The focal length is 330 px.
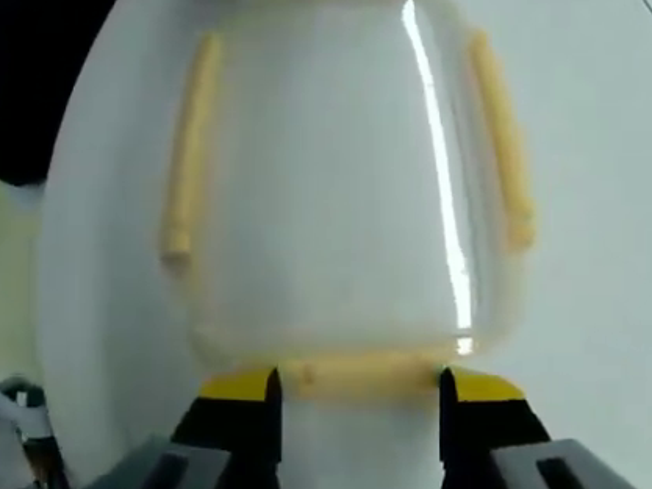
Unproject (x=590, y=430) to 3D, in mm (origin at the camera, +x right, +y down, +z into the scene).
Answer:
(139, 105, 114)

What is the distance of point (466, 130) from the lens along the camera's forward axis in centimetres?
14.3

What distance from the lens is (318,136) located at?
0.147 m

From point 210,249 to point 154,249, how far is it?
1.25 inches

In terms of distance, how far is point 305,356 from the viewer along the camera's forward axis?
0.131 meters

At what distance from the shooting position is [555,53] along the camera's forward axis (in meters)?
0.153

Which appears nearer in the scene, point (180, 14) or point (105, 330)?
point (105, 330)

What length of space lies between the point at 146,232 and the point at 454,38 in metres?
0.199

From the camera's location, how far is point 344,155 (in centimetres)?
14.4

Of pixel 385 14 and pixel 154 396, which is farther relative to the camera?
pixel 385 14

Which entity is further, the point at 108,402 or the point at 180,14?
the point at 180,14

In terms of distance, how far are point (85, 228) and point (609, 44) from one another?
39.6 cm

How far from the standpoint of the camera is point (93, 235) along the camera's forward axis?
0.481 feet

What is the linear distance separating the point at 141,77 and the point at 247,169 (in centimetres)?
10.7

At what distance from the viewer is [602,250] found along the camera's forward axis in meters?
0.130

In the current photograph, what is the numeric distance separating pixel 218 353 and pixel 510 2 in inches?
11.30

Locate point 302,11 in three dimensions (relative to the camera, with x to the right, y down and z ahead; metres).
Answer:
(-0.017, -0.140, 0.162)

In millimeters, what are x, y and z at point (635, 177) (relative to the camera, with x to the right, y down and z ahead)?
(194, -40, 136)

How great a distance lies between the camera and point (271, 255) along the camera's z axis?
13.9 cm

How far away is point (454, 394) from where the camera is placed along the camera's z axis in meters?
0.088

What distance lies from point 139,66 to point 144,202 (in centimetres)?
9.8
